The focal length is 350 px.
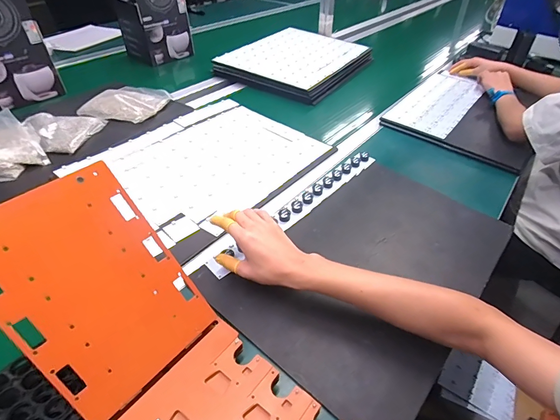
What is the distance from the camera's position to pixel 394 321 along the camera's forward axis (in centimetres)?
43.4

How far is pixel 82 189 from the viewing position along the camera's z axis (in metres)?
0.395

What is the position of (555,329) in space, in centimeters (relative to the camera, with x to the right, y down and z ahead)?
(100.2, 43.5, 117.7)

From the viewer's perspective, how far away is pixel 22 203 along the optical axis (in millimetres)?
364

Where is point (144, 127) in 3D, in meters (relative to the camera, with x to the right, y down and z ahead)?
(-0.318, -0.195, 0.855)

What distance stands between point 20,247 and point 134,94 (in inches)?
27.05

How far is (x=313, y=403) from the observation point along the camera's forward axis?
15.19 inches

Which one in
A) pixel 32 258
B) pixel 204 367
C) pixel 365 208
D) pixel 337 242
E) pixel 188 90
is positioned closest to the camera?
pixel 32 258

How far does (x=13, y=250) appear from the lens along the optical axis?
354mm

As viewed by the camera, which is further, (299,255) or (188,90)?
(188,90)

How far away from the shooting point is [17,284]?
13.85 inches

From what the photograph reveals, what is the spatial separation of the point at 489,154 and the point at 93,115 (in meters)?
0.956

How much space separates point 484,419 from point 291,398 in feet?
2.410

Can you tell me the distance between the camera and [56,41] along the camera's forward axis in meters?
1.222

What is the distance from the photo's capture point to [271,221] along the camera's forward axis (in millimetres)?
532

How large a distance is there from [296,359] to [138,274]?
221mm

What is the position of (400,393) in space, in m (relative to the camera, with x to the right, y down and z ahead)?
(0.149, 0.225, 0.414)

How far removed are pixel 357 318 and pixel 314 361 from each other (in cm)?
9.1

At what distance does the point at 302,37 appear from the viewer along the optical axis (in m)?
1.296

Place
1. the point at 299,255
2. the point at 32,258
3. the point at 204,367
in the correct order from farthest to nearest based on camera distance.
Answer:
the point at 299,255 → the point at 204,367 → the point at 32,258

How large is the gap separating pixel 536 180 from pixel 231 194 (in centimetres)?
82.4

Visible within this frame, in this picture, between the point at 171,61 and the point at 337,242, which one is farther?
the point at 171,61

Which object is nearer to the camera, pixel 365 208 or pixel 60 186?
pixel 60 186
